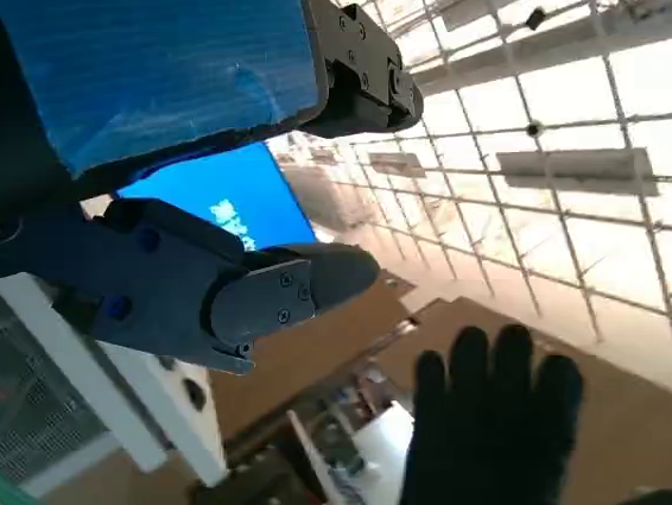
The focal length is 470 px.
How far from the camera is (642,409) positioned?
2.52m

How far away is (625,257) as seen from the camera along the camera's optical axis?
306.1 cm

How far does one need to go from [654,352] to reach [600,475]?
106.9cm

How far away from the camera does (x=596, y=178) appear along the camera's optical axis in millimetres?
2977

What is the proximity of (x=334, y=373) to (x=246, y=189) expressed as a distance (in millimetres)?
2734

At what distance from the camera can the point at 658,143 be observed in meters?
2.51

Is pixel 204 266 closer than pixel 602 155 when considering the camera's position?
Yes

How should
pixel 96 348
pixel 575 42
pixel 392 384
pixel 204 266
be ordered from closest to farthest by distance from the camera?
pixel 204 266 → pixel 96 348 → pixel 575 42 → pixel 392 384

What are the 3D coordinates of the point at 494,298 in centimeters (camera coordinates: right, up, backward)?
(141.2, -41.3, -417.5)

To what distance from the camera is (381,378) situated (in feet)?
11.81

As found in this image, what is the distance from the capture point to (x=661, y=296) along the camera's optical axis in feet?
9.54

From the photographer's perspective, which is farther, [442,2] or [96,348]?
[442,2]

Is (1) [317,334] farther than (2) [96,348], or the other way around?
(1) [317,334]

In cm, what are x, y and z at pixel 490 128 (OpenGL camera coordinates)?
(119.1, 95.0, -357.5)

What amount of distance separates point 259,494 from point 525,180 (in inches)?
114.01

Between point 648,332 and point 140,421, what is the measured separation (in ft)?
10.39

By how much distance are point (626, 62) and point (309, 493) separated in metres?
3.02

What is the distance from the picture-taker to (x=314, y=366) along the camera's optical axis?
3.63 m

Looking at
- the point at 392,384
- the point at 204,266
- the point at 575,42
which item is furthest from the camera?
the point at 392,384

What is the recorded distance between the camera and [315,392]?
3533mm

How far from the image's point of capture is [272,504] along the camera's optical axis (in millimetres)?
2847

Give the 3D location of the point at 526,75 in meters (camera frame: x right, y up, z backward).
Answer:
(1.242, 1.153, -3.016)

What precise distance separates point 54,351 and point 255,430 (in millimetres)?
2651
